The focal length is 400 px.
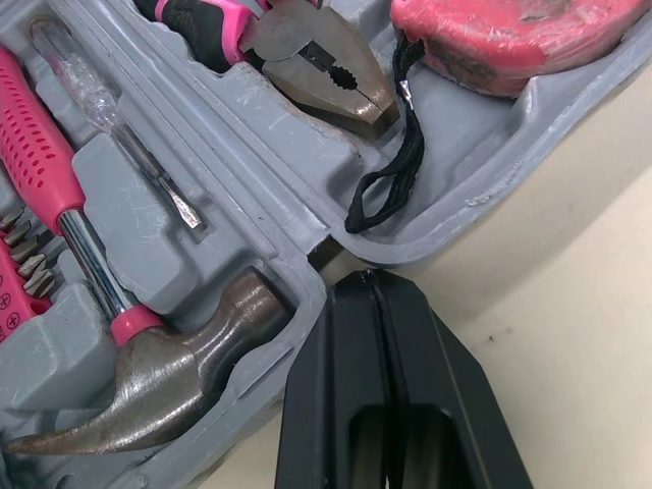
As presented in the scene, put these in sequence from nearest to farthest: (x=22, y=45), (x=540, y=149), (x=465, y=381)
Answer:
(x=465, y=381)
(x=540, y=149)
(x=22, y=45)

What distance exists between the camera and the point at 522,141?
0.288 ft

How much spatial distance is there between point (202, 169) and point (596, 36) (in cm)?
9.7

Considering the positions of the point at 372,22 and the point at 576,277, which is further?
the point at 372,22

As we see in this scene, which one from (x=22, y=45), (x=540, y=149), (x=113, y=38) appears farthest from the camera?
(x=22, y=45)

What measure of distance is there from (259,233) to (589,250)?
7.7cm

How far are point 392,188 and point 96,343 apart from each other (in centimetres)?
8.7

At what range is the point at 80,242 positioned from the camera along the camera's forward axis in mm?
119

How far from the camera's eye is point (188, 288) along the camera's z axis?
10.5cm

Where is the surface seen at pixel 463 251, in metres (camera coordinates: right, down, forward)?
(0.033, 0.002, 0.097)

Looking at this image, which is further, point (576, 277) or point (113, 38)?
point (113, 38)

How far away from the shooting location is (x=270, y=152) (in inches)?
4.17

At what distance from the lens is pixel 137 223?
11.2cm

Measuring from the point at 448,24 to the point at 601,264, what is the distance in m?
0.067

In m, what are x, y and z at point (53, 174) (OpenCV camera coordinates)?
(-0.089, -0.023, 0.128)

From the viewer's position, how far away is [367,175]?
98 mm

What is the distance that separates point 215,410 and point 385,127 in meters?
0.080

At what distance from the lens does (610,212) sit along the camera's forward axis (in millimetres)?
91

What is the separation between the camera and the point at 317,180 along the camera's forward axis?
10.1cm

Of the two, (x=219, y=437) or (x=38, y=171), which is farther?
(x=38, y=171)

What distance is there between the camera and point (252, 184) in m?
0.102

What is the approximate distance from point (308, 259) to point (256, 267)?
17mm

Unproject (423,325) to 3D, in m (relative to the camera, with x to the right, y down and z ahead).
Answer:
(0.017, 0.015, 0.073)
